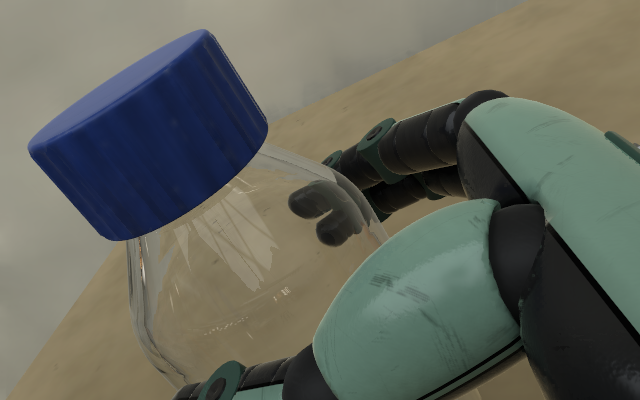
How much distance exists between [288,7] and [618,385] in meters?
0.651

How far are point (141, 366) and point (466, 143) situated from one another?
0.340 meters

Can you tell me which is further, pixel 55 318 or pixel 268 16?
pixel 55 318

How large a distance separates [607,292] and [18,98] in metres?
0.855

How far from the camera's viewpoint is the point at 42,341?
1.061 metres

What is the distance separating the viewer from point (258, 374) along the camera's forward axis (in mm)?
104

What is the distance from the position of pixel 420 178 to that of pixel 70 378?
36.4cm

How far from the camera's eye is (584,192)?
0.073 metres

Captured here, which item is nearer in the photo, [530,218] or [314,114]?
[530,218]

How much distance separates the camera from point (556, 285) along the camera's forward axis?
0.067 m

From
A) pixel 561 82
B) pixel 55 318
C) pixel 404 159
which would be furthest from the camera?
pixel 55 318

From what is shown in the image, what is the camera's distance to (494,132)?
97mm

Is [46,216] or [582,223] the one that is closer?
[582,223]

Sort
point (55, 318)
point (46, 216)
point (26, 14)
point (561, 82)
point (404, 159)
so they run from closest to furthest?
point (404, 159) < point (561, 82) < point (26, 14) < point (46, 216) < point (55, 318)

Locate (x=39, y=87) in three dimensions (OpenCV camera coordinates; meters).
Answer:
(-0.380, -0.153, 0.760)

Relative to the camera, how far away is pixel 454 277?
76 millimetres

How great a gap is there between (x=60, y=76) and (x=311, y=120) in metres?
0.369

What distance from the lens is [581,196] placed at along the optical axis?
73 mm

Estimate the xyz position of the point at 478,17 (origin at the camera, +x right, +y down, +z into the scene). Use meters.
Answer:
(0.179, -0.206, 0.634)

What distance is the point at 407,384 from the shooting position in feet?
0.264

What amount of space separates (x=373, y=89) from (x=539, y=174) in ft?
1.720

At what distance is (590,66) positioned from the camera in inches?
15.62

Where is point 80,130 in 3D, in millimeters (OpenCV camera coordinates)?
(-45, -13, 105)
